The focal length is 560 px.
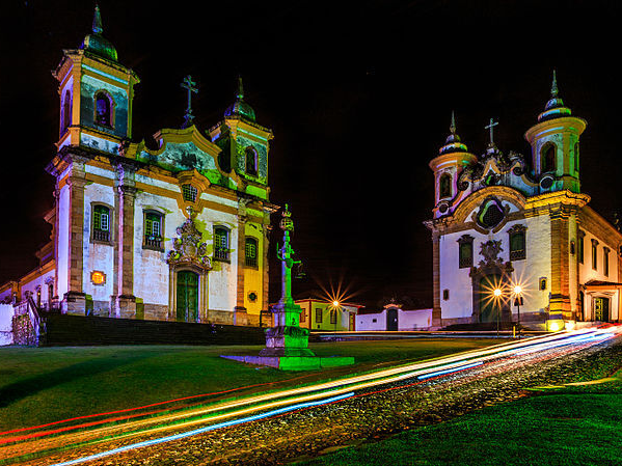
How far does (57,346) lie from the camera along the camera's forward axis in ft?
64.4

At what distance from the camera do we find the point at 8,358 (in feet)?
46.8

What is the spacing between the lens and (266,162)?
35.8 meters

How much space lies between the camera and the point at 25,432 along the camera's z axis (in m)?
7.73

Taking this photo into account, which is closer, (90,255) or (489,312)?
(90,255)

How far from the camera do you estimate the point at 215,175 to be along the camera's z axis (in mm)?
32527

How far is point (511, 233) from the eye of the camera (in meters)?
35.7

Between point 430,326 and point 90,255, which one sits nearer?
point 90,255

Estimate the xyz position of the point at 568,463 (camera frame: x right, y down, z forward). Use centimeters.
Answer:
(221, 198, 477)

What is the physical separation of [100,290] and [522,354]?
62.7 feet

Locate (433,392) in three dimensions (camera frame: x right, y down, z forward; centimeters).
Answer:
(212, 276, 961)

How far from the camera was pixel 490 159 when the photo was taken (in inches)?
1483

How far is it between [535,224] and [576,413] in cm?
2982

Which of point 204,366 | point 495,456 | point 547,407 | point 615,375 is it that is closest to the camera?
point 495,456

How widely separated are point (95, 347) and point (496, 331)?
19.6m

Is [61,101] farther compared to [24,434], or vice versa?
[61,101]

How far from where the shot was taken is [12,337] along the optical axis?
81.5 ft

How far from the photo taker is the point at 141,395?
10.2 m

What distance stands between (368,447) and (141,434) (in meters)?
3.29

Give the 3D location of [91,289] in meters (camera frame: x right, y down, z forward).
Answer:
(-10.19, 2.61, 26.04)

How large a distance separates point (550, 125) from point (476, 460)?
33935mm

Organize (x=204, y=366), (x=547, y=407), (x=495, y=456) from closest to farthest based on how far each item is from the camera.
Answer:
(x=495, y=456) < (x=547, y=407) < (x=204, y=366)

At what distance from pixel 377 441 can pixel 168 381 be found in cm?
653
